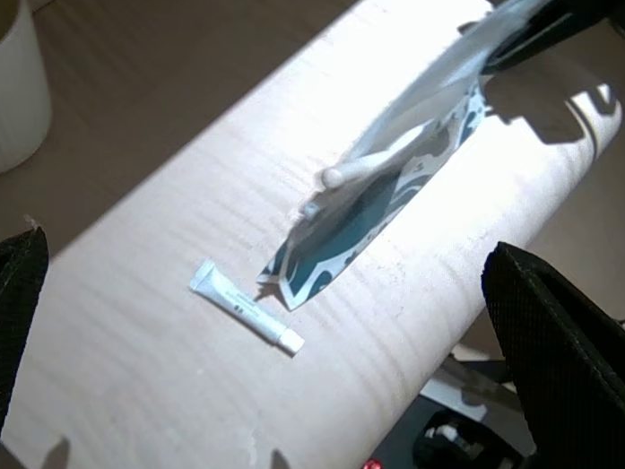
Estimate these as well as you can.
Q1. is point (552, 113) closer than 300 millimeters to the camera
Answer in JSON.
A1. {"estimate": false}

Q2. depth of point (10, 130)
Give it in millimeters. Answer in JSON.
A2. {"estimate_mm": 305}

Q3. Checking: how far is point (119, 262) from my camera right now? Give it in millimeters. Answer in JSON.
A3. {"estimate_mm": 326}

Q4. Between point (184, 317) and point (119, 262), what's the distance? Give it in millimeters. Answer in JSON.
A4. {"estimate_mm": 50}

Q5. Give me the depth of point (367, 280). Give it in millimeters. Answer in JSON.
A5. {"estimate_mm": 362}

